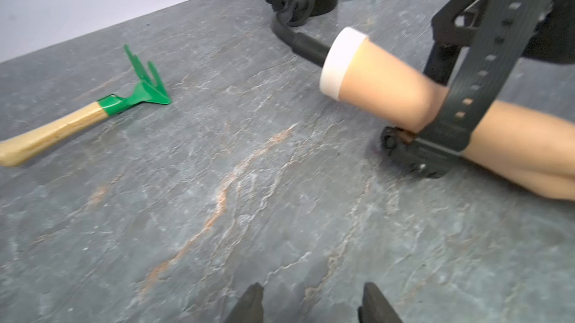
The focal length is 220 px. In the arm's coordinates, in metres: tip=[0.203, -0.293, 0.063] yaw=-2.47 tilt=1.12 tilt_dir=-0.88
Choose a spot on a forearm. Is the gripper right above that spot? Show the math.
Forearm: pixel (382, 77)
Where the gripper would land: (311, 313)
Error right in the picture: about 0.051 m
Error up in the picture: about 0.117 m
Picture right, in the arm's axes = (cos(yaw), sin(yaw)) = (cos(-2.47), sin(-2.47)) = (-0.783, -0.622)
Picture up, in the arm's axes = (-sin(yaw), cos(yaw)) = (0.622, -0.783)
Move = error right * picture right + error up * picture up = 0.051 * (-0.783, -0.622) + 0.117 * (0.622, -0.783) = (0.033, -0.123) m
Goal = tip + move = (0.203, -0.293) + (0.033, -0.123) = (0.236, -0.416) m
Distance to move = sqrt(0.033^2 + (-0.123)^2) = 0.127 m
Lined up (within 0.02 m)? 0.127 >= 0.02, so no
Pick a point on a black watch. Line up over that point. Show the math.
Black watch: pixel (416, 153)
Where the gripper would land: (311, 313)
Error right in the picture: about 0.073 m
Error up in the picture: about 0.082 m
Picture right, in the arm's axes = (cos(yaw), sin(yaw)) = (cos(-2.47), sin(-2.47)) = (-0.783, -0.622)
Picture up, in the arm's axes = (-sin(yaw), cos(yaw)) = (0.622, -0.783)
Move = error right * picture right + error up * picture up = 0.073 * (-0.783, -0.622) + 0.082 * (0.622, -0.783) = (-0.006, -0.110) m
Goal = tip + move = (0.203, -0.293) + (-0.006, -0.110) = (0.197, -0.403) m
Distance to move = sqrt((-0.006)^2 + (-0.110)^2) = 0.110 m
Lined up to begin with (within 0.02 m)? 0.110 >= 0.02, so no
